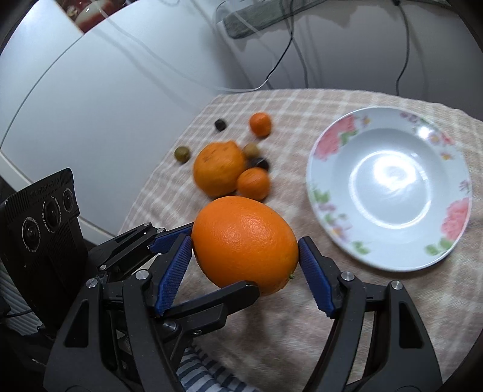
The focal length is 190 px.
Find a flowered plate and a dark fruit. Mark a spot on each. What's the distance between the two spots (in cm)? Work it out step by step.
Flowered plate: at (389, 184), depth ≈ 14.1 cm
Dark fruit: at (259, 162), depth ≈ 22.8 cm
Offset across the image ≈ 12.8 cm
Depth offset = 22.8 - 14.1 = 8.7 cm
Straight-line distance = sqrt(offset across the image^2 + depth offset^2) = sqrt(12.8^2 + 8.7^2) = 15.5 cm
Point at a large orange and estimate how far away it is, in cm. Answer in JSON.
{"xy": [242, 240], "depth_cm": 9.8}
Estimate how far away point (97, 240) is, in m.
0.338
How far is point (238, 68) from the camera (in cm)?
51.5
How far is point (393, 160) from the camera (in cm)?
14.7
